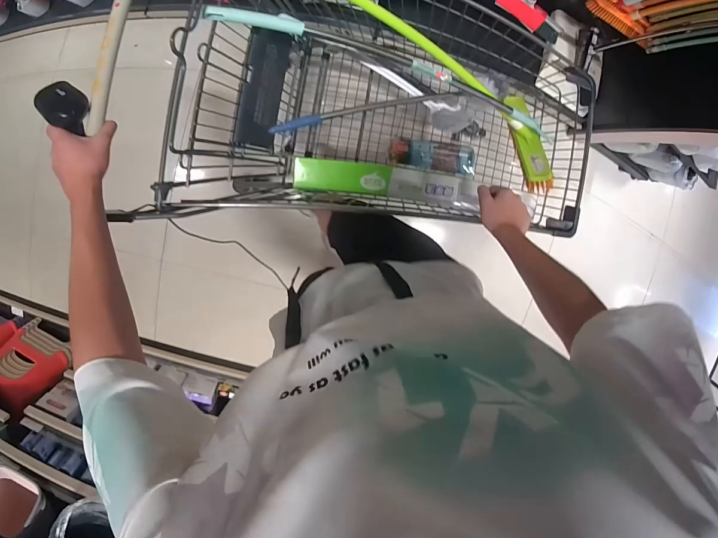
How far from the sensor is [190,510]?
0.692 feet

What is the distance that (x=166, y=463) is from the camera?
0.778 feet

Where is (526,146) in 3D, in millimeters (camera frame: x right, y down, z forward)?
(393, -293, 765)

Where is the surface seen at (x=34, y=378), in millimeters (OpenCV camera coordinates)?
(-1234, 381, 946)

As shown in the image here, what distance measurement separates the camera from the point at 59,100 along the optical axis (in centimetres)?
33.0

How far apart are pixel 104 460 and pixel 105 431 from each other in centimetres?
2.5

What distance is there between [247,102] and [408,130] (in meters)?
0.447

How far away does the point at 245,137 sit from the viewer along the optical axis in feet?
2.041

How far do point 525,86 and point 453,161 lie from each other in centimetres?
29.2

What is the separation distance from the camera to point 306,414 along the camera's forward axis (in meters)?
0.297

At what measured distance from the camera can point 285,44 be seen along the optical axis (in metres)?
0.656

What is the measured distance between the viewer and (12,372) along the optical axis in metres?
0.904

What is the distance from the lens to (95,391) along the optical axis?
0.816 ft

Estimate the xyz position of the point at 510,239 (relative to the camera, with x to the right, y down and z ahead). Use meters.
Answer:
(0.242, -0.052, 0.553)

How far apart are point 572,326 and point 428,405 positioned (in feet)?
0.813

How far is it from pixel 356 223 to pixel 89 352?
61.2cm

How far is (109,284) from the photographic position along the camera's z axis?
0.327m
